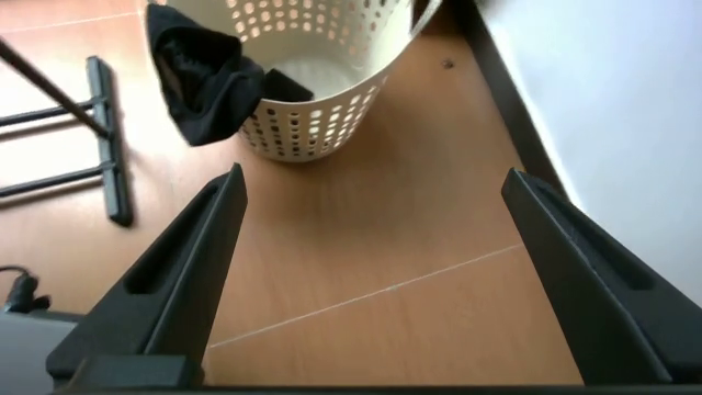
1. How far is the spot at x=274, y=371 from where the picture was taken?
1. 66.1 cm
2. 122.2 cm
1. 66.1 cm
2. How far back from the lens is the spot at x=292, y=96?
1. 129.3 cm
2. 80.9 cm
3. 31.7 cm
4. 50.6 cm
2. 80.9 cm
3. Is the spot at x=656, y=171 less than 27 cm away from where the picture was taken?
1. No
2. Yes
1. No
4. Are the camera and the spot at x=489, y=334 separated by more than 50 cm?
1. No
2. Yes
2. Yes
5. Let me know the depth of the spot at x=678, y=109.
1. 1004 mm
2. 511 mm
2. 511 mm
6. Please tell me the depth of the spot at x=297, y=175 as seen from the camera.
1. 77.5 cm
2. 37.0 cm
1. 77.5 cm
